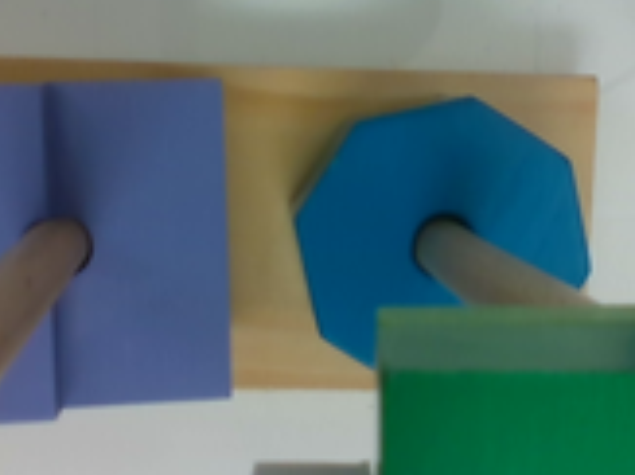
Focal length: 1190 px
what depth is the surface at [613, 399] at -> Depth: 0.099 m.
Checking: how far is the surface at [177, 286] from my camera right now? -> The surface at [177, 286] sits about 0.285 m away.
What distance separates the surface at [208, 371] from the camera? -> The surface at [208, 371] sits about 0.288 m away.
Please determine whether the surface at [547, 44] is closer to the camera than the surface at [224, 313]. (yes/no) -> no
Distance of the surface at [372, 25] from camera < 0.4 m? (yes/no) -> yes
